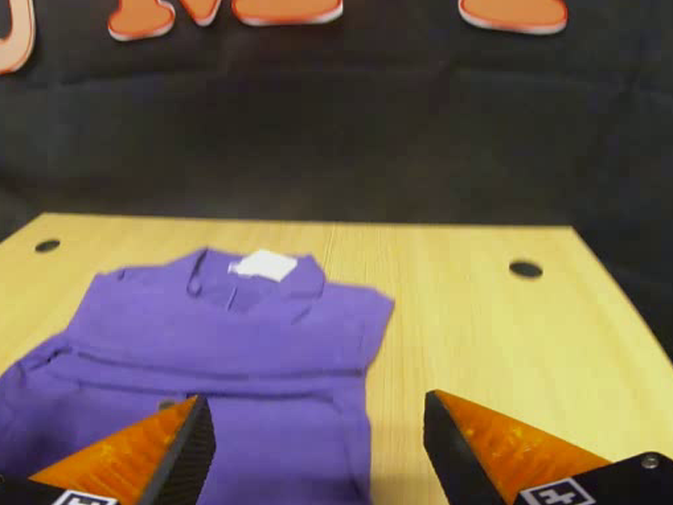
**Question:** Does the spot at pixel x=255, y=475 fall at a range of less than 0.53 meters from the camera? Reply YES or NO.
**Answer:** YES

**Question:** Depth of the garment located at x=234, y=393 from the viewer?
**Answer:** It's 0.369 meters away.

**Question:** Find the distance between the spot at pixel x=70, y=109 and the camera.
**Answer:** It's roughly 0.580 meters from the lens.

**Question:** What's the distance to the small white tag located at x=262, y=263 from the camera position?
**Answer:** 0.607 meters from the camera.

**Question:** What's the distance from my viewpoint to the spot at pixel x=525, y=275?
**Answer:** It's roughly 0.595 meters from the lens.

**Question:** Is it the case that the light wooden table located at x=487, y=328 lies farther from the camera than the booth wall located at x=381, y=116? Reply YES or NO.
**Answer:** NO

